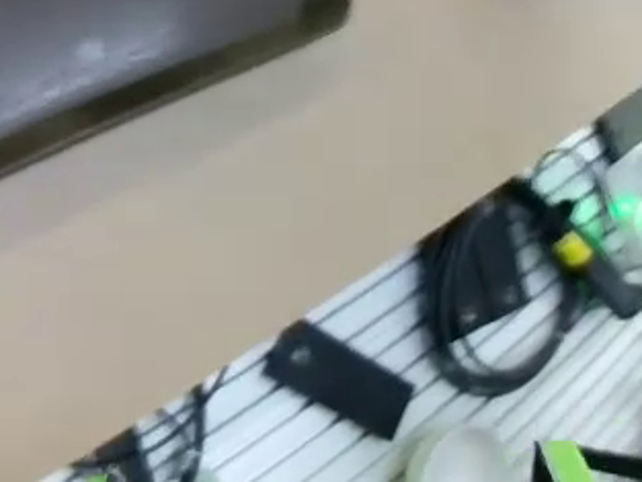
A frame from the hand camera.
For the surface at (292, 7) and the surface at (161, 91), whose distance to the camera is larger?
the surface at (292, 7)
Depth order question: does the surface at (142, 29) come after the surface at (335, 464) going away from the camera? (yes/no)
no
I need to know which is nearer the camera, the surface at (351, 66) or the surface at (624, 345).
the surface at (351, 66)
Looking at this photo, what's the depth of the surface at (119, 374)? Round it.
17 inches
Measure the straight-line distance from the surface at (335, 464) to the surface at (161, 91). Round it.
16 inches
